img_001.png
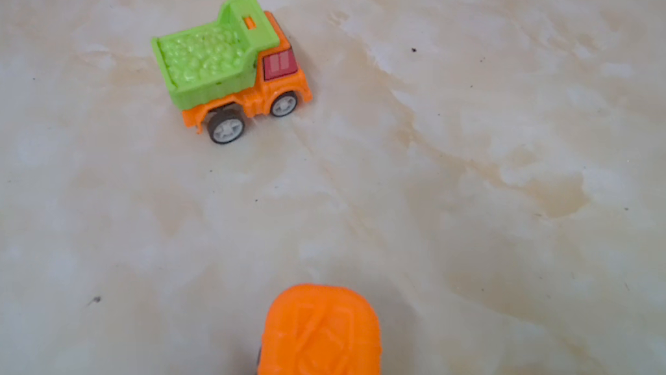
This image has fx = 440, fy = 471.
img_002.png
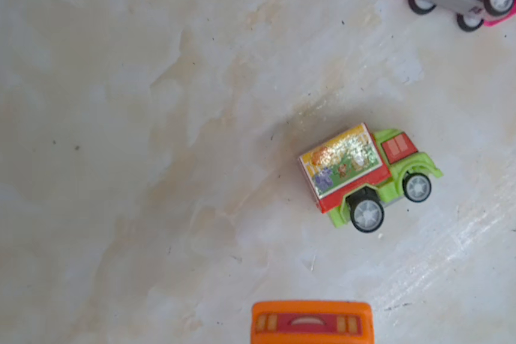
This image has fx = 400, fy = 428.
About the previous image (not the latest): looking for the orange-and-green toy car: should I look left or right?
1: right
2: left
2
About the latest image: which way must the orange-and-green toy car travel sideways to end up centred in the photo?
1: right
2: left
2
